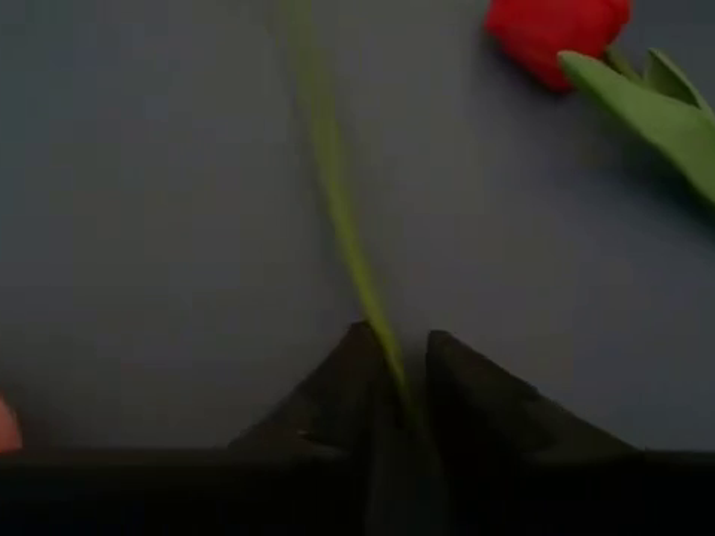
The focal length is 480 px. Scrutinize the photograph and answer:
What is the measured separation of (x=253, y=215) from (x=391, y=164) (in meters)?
0.03

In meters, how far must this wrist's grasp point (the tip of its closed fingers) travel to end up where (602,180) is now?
0.06

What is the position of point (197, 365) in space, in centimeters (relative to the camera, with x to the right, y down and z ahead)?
(-2.9, 1.8, 8.8)

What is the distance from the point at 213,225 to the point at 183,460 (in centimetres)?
7.1

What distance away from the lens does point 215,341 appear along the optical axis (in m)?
0.09

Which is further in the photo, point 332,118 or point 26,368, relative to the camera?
point 332,118

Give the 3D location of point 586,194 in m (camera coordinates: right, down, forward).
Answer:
(0.053, -0.017, 0.111)

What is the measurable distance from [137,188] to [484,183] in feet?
0.25

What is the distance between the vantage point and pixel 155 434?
3.25 inches

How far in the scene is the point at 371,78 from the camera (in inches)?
4.76

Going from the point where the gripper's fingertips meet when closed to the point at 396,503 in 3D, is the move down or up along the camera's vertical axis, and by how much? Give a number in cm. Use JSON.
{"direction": "down", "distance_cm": 1.9}

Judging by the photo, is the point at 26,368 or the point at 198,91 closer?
the point at 26,368

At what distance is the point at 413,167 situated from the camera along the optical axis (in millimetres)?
110

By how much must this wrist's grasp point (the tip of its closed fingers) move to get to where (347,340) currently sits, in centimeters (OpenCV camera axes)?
(-1.3, -0.6, -1.3)

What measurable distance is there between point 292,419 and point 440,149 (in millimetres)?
73

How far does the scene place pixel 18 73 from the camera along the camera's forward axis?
0.11 meters

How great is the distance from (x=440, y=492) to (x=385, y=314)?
0.03 m

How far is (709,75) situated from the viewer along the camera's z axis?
0.438ft

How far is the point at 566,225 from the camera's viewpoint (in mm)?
107

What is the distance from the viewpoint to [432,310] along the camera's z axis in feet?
0.32

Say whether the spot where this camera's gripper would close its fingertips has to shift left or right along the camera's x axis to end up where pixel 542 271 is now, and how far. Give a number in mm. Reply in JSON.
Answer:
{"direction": "right", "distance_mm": 29}

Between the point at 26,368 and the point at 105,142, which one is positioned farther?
the point at 105,142

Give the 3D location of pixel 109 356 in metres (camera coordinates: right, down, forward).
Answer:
(-0.045, 0.016, 0.087)

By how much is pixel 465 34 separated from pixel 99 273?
108mm

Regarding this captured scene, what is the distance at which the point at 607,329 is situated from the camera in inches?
3.86
